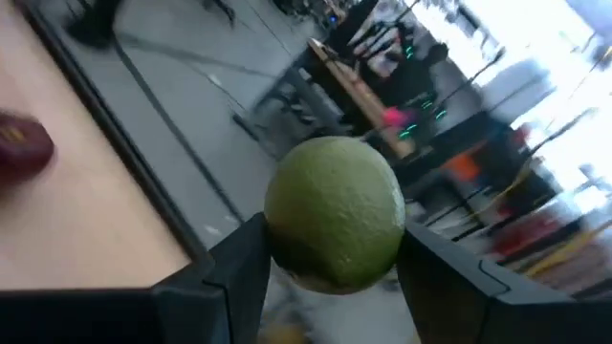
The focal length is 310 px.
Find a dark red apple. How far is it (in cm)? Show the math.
Pixel: (26, 143)
Edge pixels: (27, 118), (27, 180)
Size in pixels = 180 - 118 = 62 px
True size ≈ 5.6 cm
Distance from the camera = focal length × true size / size in pixels = 310 × 5.6 / 62 = 28.0 cm
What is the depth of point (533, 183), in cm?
251.2
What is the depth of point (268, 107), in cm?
312.7
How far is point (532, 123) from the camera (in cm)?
266.2
